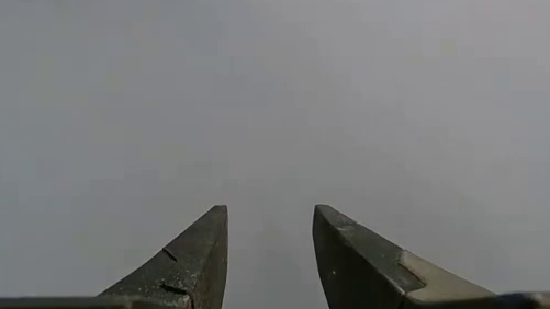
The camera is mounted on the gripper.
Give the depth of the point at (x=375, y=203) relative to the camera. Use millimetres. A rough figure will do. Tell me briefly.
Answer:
The camera is 160 mm from the point at (x=375, y=203).
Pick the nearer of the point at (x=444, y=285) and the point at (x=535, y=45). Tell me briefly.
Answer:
the point at (x=444, y=285)
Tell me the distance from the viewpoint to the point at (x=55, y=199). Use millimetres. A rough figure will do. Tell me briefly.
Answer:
Roughly 168 mm from the viewpoint.
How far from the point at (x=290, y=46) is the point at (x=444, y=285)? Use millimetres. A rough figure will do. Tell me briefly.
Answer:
They're about 149 mm apart.
